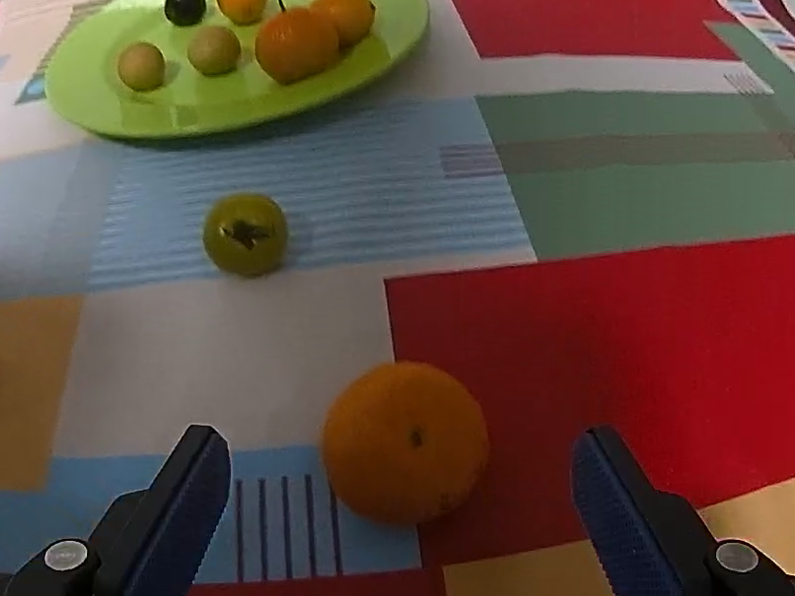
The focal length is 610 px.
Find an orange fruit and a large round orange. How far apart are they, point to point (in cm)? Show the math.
Orange fruit: pixel (295, 42), depth ~ 26.4 cm
Large round orange: pixel (404, 446), depth ~ 13.3 cm
Offset across the image ~ 15.3 cm
Depth offset = 26.4 - 13.3 = 13.1 cm
Distance = sqrt(offset across the image**2 + depth offset**2) = sqrt(15.3**2 + 13.1**2) = 20.1 cm
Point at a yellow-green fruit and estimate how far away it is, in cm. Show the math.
Position in the image: (246, 229)
Opposite edges: (202, 234), (287, 234)
Apparent size = 287 - 202 = 85 px
True size ~ 2.9 cm
Distance from the camera = focal length * true size / apparent size = 610 * 2.9 / 85 = 20.8 cm
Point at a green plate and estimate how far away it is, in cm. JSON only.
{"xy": [196, 104], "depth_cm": 27.5}
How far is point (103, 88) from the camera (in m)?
0.284
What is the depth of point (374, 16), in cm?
31.9
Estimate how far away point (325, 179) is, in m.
0.243
